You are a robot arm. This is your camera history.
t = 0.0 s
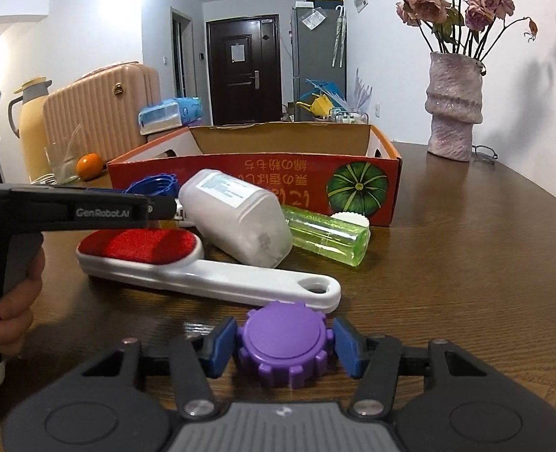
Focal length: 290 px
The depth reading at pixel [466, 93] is 0.449 meters.
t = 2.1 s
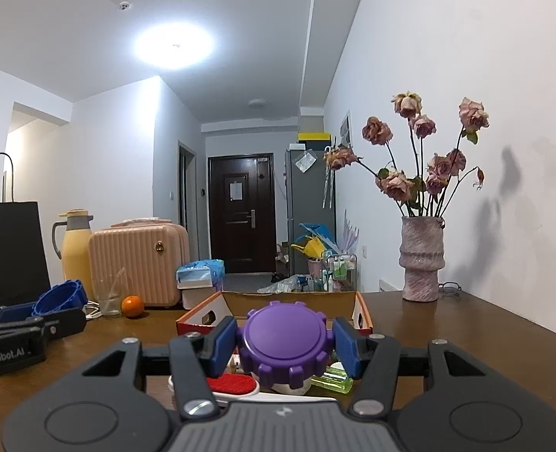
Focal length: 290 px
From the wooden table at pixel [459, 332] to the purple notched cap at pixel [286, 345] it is 0.541 meters.
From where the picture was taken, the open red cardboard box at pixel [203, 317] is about 0.548 meters away.
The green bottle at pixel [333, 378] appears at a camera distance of 0.346 meters.
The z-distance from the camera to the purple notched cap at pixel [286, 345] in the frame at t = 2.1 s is 0.119 meters.
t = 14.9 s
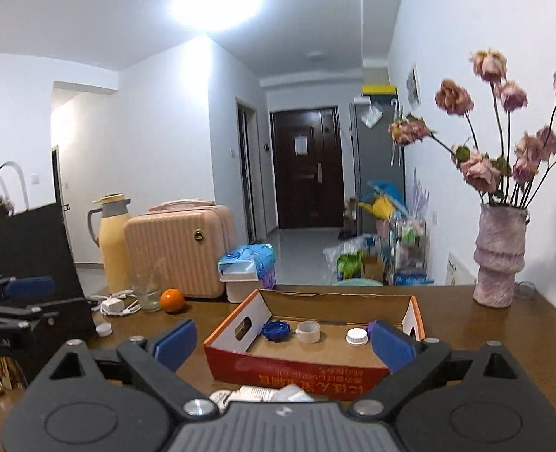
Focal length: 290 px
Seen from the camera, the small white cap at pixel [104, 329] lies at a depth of 0.554 meters.
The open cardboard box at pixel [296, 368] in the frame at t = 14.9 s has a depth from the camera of 0.354 meters.
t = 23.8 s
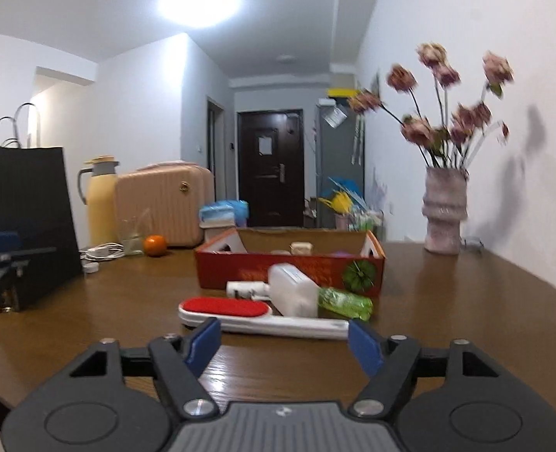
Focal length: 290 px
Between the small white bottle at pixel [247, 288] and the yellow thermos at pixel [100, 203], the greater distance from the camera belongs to the yellow thermos.
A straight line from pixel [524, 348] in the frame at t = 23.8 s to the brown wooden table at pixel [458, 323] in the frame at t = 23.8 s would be 0.111 meters long.
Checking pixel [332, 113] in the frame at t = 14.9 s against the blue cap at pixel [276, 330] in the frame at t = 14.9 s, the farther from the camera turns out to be pixel [332, 113] in the frame at t = 14.9 s.
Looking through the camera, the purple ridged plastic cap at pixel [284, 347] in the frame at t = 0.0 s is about 0.119 meters away.
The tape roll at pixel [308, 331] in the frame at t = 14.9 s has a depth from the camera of 0.525 meters.
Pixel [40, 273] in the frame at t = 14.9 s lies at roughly 0.440 meters from the camera.
